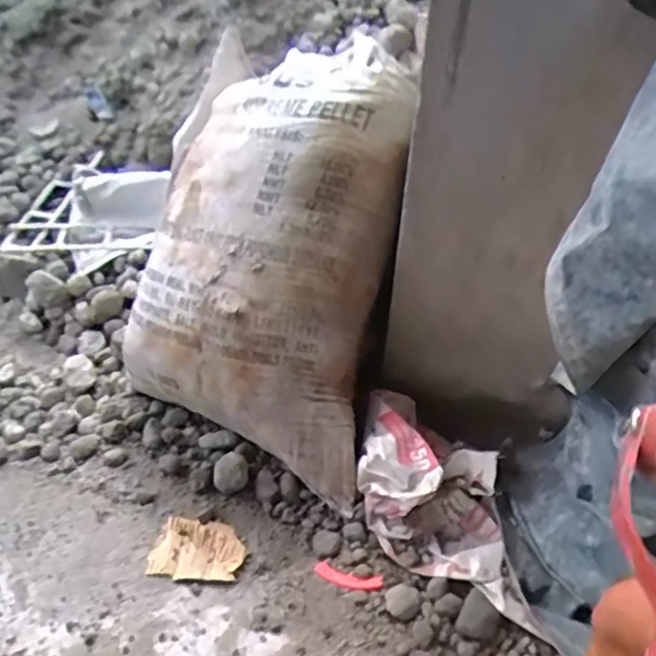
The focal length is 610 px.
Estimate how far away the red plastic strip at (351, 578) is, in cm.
101.1
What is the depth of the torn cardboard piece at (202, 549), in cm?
104.8
